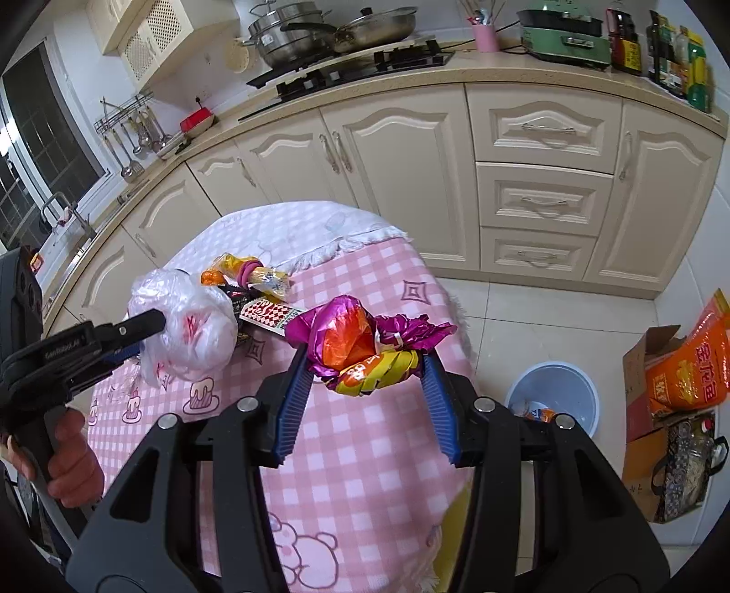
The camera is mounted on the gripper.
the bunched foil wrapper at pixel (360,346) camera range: 11.2 cm
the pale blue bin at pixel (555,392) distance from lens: 60.7 cm
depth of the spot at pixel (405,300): 23.0 cm
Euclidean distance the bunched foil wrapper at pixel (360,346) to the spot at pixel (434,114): 67.7 cm
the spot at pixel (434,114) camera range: 59.9 cm
